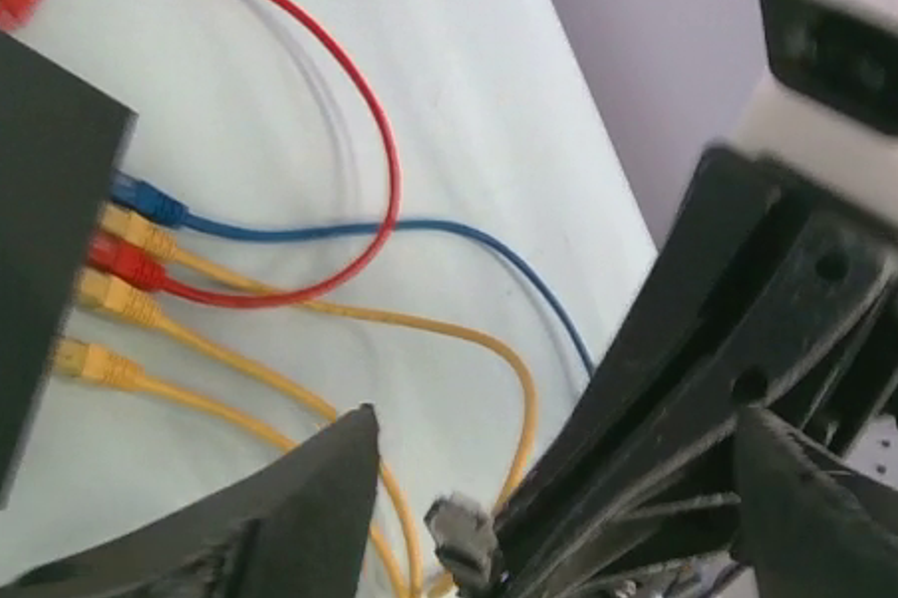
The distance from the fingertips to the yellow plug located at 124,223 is 0.233 meters.
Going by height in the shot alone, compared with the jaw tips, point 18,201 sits higher.
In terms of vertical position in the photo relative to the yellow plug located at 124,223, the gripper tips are further down.
